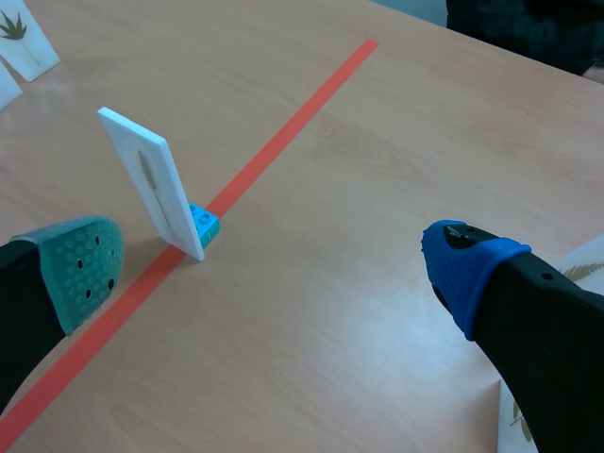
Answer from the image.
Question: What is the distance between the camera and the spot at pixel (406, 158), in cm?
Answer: 40.9 cm

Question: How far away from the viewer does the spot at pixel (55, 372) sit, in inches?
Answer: 11.0 in

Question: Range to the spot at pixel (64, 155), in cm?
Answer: 38.5 cm

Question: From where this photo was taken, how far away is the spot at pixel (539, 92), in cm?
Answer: 48.2 cm

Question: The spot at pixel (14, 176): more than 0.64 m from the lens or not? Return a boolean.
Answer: False

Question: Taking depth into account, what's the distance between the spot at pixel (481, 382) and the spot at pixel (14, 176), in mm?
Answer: 476 mm

